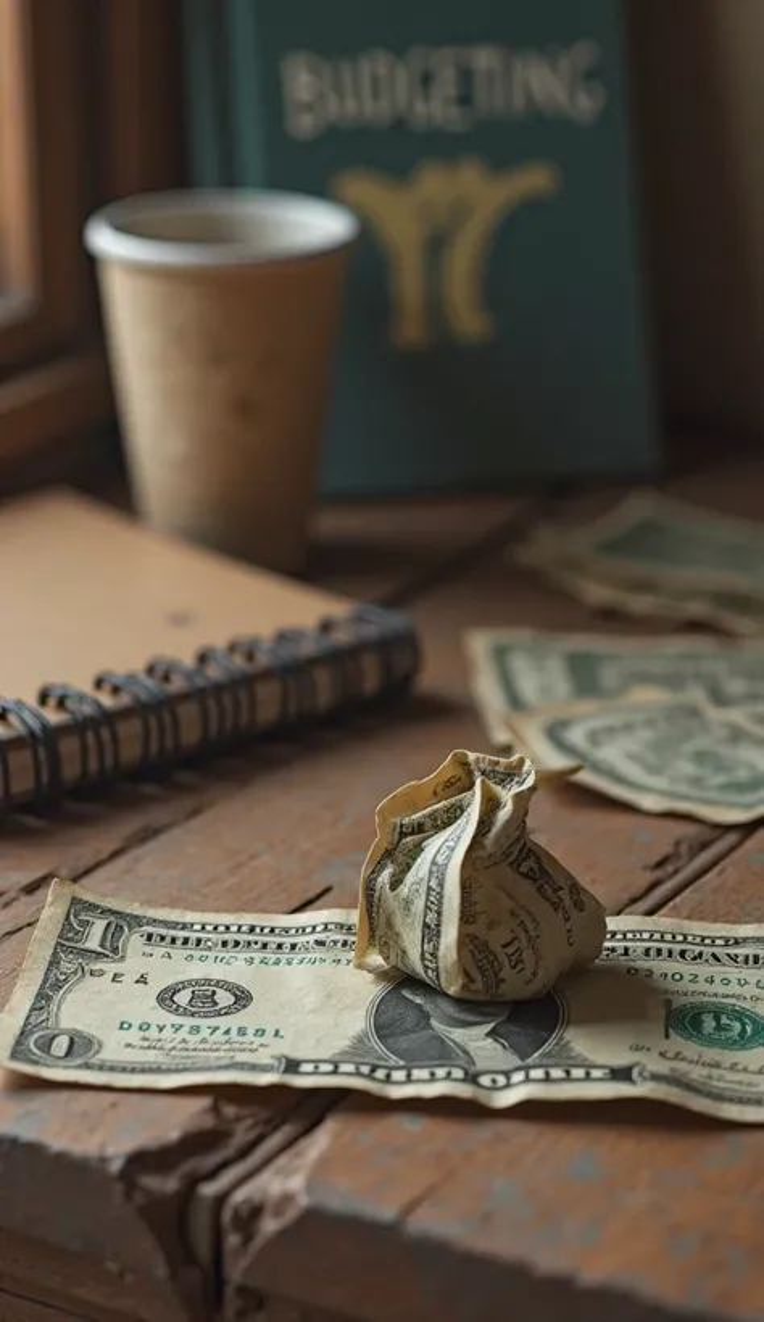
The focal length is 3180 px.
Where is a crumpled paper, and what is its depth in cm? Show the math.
Pixel: (471, 885)
Edge pixels: (413, 782), (535, 995)
Size in pixels = sqrt((535 - 413)**2 + (995 - 782)**2) = 245 px
Actual size ~ 4.9 cm
Depth = focal length * actual size / size in pixels = 3180 * 4.9 / 245 = 63.6 cm
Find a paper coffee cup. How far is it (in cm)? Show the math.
Pixel: (223, 358)
Edge pixels: (213, 194), (236, 555)
Size in pixels = sqrt((236 - 213)**2 + (555 - 194)**2) = 362 px
Actual size ~ 9.9 cm
Depth = focal length * actual size / size in pixels = 3180 * 9.9 / 362 = 87.0 cm
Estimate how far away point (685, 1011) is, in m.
0.634
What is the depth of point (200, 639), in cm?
79.0
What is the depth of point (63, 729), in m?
0.730
